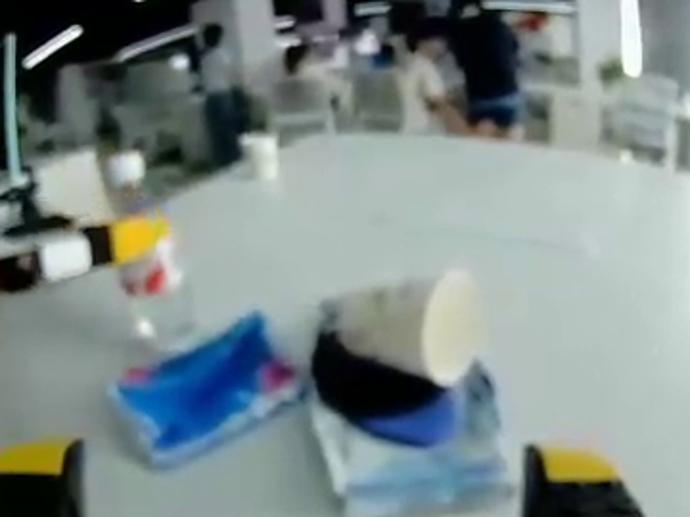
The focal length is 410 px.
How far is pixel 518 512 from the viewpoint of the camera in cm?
18.7

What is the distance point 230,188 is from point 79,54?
513.8cm

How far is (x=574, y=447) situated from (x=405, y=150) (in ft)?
2.640

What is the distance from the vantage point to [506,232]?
1.664 feet

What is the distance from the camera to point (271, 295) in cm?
41.3

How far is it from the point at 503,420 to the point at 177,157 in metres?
4.162

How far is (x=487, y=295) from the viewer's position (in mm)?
386

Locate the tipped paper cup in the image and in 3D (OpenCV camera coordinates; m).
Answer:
(401, 326), at (0.034, 0.040, 0.238)

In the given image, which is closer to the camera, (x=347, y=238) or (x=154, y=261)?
(x=154, y=261)

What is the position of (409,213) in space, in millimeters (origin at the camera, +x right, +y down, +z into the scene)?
(93, -64, 579)

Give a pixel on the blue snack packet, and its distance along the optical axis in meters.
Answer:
(209,385), 0.273 meters

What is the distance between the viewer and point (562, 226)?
20.09 inches

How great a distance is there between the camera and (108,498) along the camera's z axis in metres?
0.199

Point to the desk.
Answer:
(662, 299)

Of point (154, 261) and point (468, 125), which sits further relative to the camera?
point (468, 125)

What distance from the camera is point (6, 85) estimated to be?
42.3 centimetres

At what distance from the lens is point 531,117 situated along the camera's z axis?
9.089 ft

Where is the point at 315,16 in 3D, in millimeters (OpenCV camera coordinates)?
(-198, -2102, 3090)

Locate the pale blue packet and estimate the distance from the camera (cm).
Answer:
(411, 462), 22.3 cm

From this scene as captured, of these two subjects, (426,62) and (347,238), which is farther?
(426,62)

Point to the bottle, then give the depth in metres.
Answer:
(156, 280), 0.290 metres

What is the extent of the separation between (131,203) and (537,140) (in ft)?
10.296
